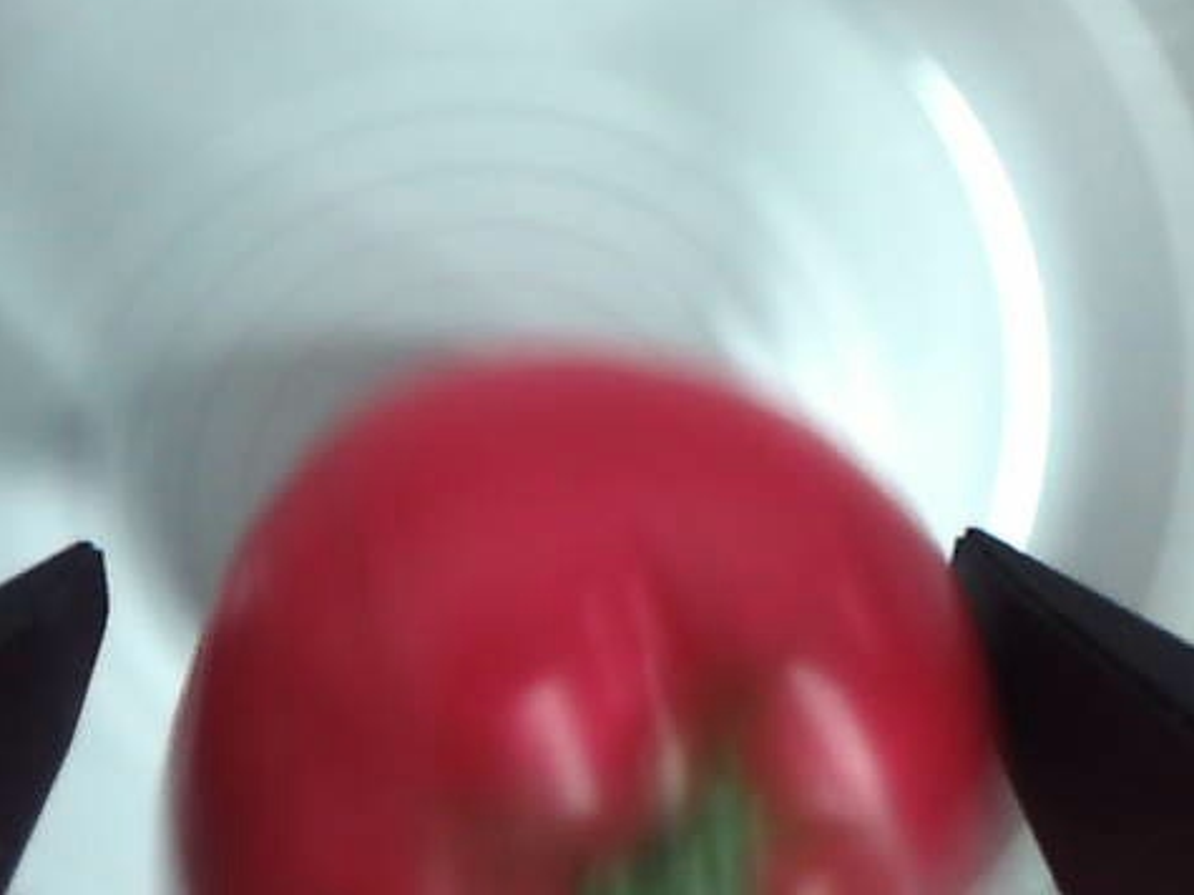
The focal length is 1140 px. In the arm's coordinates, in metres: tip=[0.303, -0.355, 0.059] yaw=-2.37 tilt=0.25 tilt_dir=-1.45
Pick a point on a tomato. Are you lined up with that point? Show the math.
Tomato: pixel (591, 644)
Where the gripper would land: (543, 567)
Gap right in the image ≈ 0.001 m
Gap up in the image ≈ 0.001 m
Image right, in the arm's axes = (cos(yaw), sin(yaw)) = (cos(-2.37), sin(-2.37)) = (-0.717, -0.697)
Image up, in the arm's axes = (-sin(yaw), cos(yaw)) = (0.697, -0.717)
Move = gap right · image right + gap up · image up = 0.001 · (-0.717, -0.697) + 0.001 · (0.697, -0.717) = (0.000, -0.001) m
New position = tip + move = (0.303, -0.355) + (0.000, -0.001) = (0.303, -0.356) m
Distance to move = √(0.000² + (-0.001)²) = 0.001 m
Lined up (within 0.02 m)? 0.001 < 0.02, so yes
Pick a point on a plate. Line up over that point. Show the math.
Plate: pixel (468, 66)
Where the gripper would land: (543, 567)
Gap right in the image ≈ -0.005 m
Gap up in the image ≈ 0.054 m
Image right, in the arm's axes = (cos(yaw), sin(yaw)) = (cos(-2.37), sin(-2.37)) = (-0.717, -0.697)
Image up, in the arm's axes = (-sin(yaw), cos(yaw)) = (0.697, -0.717)
Move = gap right · image right + gap up · image up = -0.005 · (-0.717, -0.697) + 0.054 · (0.697, -0.717) = (0.041, -0.035) m
New position = tip + move = (0.303, -0.355) + (0.041, -0.035) = (0.344, -0.390) m
Distance to move = √(0.041² + (-0.035)²) = 0.054 m
Already lined up (within 0.02 m)? 0.054 ≥ 0.02, so no
